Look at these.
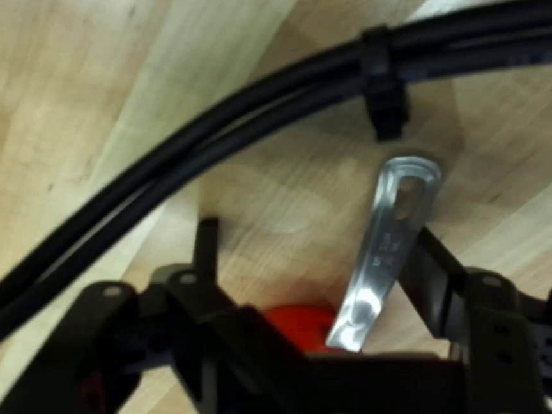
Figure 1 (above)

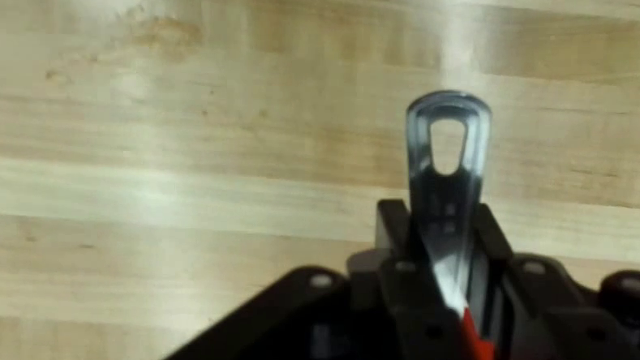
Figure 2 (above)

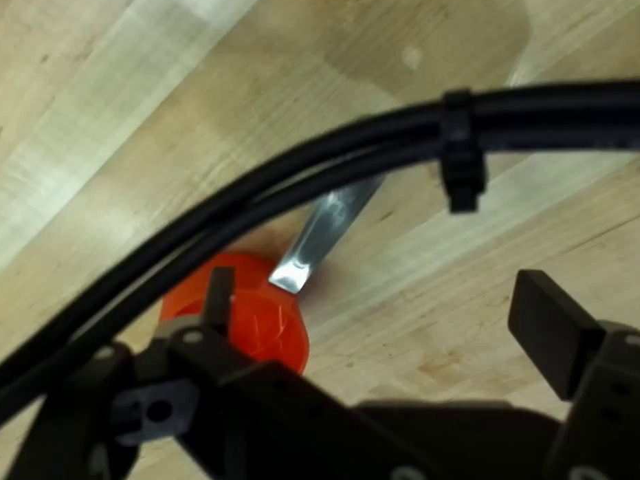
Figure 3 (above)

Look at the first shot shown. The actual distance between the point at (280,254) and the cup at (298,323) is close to 31mm.
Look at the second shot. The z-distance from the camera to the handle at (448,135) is 254mm.
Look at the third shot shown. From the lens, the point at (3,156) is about 181mm away.
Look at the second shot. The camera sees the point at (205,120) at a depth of 249mm.
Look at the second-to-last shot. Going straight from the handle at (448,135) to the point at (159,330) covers 163mm.
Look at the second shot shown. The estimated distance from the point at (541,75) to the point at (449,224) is 121mm.
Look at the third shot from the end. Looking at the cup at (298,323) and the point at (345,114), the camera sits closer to the point at (345,114).
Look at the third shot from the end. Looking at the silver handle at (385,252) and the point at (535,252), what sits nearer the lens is the silver handle at (385,252).
